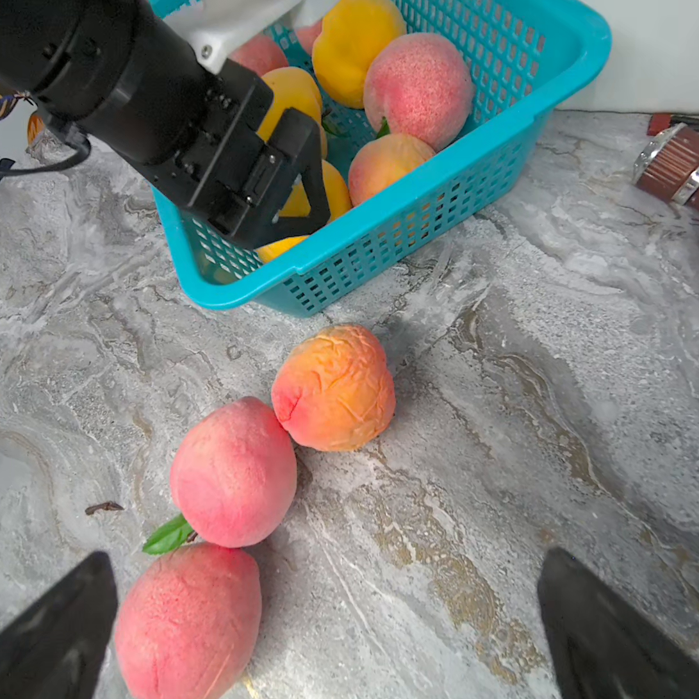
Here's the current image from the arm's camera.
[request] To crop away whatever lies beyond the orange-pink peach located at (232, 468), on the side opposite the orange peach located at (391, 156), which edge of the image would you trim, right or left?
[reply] left
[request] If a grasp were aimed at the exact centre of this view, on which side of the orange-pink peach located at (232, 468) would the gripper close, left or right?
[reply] right
